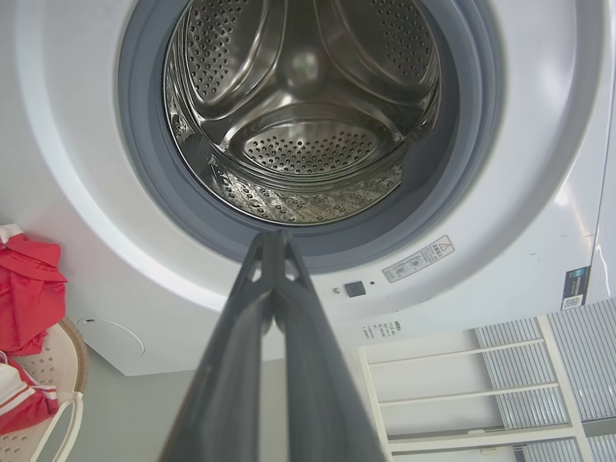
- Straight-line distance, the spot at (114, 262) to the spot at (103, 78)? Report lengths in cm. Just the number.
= 21.6
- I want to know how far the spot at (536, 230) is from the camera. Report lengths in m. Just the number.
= 0.332
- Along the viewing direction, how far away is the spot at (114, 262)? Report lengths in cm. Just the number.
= 37.6
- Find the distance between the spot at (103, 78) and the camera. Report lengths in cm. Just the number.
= 27.0
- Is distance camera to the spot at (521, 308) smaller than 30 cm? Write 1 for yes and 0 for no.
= 0
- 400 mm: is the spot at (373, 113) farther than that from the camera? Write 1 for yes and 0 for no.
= 1
